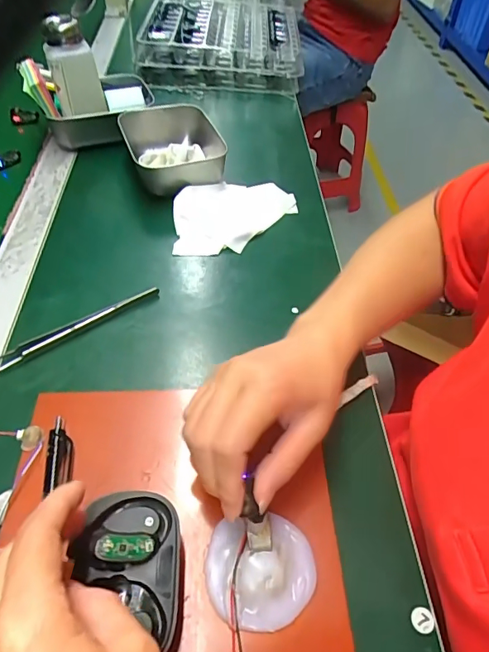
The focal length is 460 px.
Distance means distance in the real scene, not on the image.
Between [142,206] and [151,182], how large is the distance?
36 millimetres

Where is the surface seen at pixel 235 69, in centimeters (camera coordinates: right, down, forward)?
(-1.3, -36.2, 65.5)

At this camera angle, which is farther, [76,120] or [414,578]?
[76,120]

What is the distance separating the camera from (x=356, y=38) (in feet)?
4.029

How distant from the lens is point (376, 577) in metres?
0.277

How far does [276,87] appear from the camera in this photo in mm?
677

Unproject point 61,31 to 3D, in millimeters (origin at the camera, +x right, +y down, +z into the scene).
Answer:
(-185, -298, 478)

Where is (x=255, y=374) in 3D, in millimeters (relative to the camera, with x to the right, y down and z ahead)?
(6, 27, 258)

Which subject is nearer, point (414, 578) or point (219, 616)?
point (219, 616)

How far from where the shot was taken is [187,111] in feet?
1.735

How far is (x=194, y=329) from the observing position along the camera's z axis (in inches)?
15.83

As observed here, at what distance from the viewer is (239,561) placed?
260 millimetres

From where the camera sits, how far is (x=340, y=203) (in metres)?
1.770

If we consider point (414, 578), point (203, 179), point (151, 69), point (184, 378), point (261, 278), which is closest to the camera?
point (414, 578)

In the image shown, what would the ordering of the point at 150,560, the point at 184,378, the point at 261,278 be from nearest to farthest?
1. the point at 150,560
2. the point at 184,378
3. the point at 261,278

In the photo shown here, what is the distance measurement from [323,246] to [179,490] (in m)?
0.287

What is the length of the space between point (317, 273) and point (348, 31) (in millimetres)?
1005

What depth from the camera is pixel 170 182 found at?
48.7cm

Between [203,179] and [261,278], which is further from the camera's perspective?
[203,179]

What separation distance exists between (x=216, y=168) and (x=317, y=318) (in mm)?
258

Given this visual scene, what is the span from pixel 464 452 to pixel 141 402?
0.699ft

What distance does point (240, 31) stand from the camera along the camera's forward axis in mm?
692

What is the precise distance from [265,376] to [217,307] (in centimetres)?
17.5
